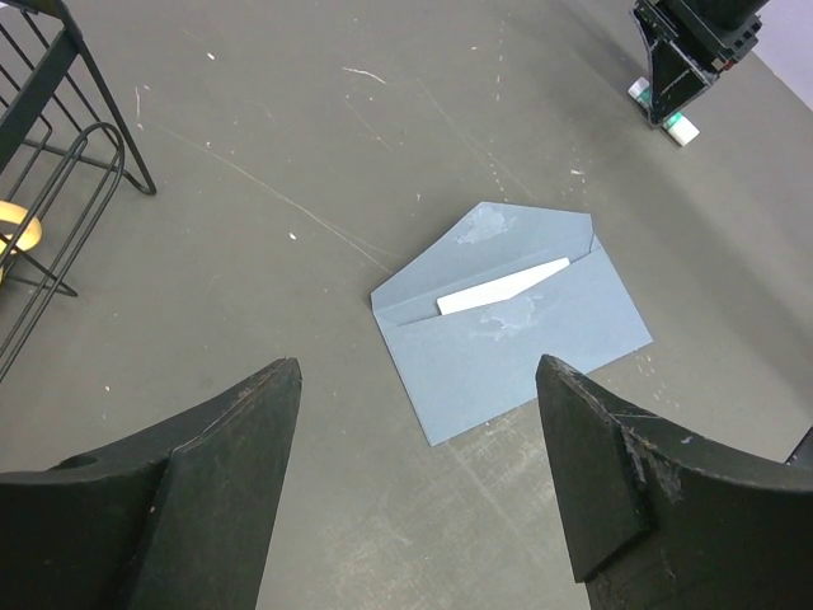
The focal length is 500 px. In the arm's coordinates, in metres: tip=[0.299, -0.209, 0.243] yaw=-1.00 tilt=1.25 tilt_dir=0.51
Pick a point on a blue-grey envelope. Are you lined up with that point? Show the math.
Blue-grey envelope: pixel (466, 362)
Going straight down, the gripper lands at: (357, 446)
Offset right in the image ≈ 0.082 m
Offset up in the image ≈ 0.066 m
Image right, in the arm's axes = (cos(yaw), sin(yaw)) = (cos(-1.00), sin(-1.00)) = (0.540, -0.841)
Image up, in the arm's axes = (-sin(yaw), cos(yaw)) = (0.841, 0.540)
Move = offset right × image right + offset up × image up = 0.082 × (0.540, -0.841) + 0.066 × (0.841, 0.540) = (0.100, -0.033) m
Target = tip + move = (0.299, -0.209) + (0.100, -0.033) = (0.399, -0.242) m
Length of the move = √(0.100² + (-0.033)²) = 0.105 m
Lined up (within 0.02 m)? 0.105 ≥ 0.02, so no
